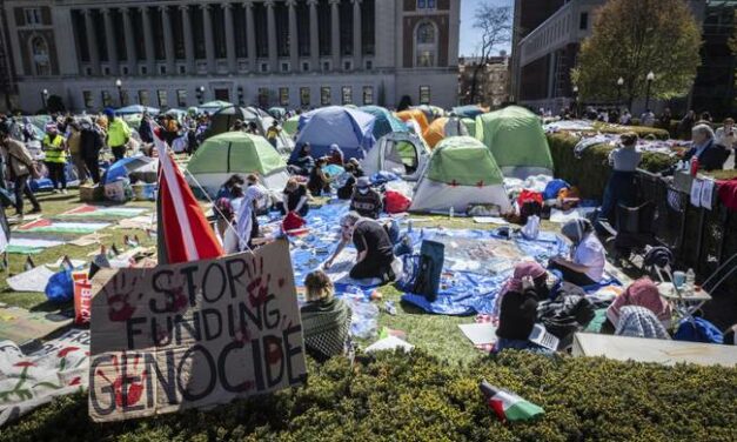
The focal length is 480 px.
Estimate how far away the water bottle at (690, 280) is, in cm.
556.1
